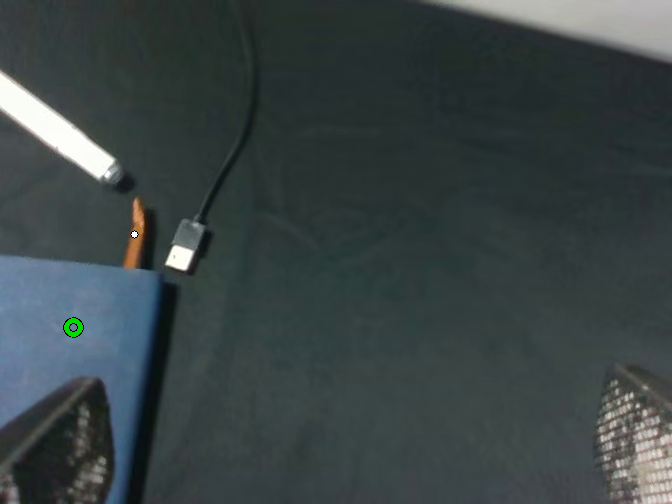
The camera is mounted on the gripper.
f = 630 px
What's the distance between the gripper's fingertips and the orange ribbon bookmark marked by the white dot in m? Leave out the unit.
0.262

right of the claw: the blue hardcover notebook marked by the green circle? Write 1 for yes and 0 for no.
0

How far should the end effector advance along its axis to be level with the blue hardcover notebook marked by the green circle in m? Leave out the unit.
0.175

